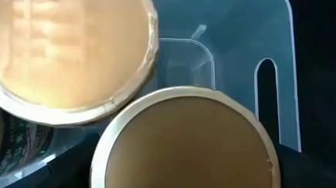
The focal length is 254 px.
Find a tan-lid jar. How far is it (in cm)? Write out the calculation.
Location: (186, 163)
Endpoints: (91, 162), (278, 162)
Apparent size = 278 - 91 = 187 px
Actual size ≈ 5.7 cm
Distance = focal length · actual size / apparent size = 254 · 5.7 / 187 = 7.7 cm
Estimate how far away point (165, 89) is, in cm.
7.8
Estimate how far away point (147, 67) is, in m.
0.076
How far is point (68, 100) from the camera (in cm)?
7.3
